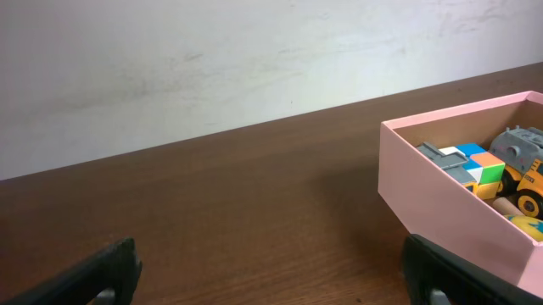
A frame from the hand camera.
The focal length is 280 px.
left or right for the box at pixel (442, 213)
Right, judging by the image.
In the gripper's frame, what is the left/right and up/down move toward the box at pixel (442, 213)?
Shift 5.8 in right and 3.1 in down.
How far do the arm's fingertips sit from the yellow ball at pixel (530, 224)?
9.8 in away.
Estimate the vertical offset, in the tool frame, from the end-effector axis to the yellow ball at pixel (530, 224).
It's 3.1 in down.
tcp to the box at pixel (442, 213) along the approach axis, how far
I'd say 4.7 in.
